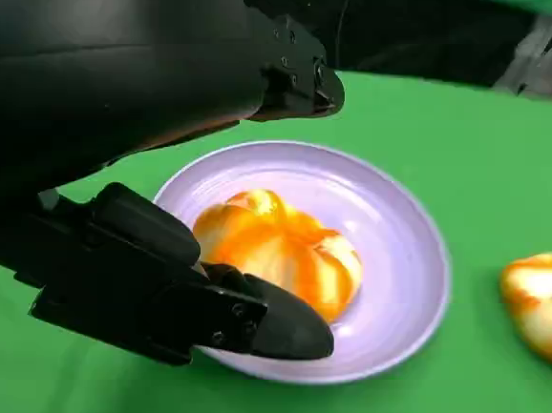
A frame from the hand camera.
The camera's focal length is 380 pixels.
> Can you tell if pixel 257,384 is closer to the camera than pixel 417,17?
yes
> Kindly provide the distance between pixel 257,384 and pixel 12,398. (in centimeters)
12.1 centimetres
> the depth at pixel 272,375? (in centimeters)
18.0 centimetres
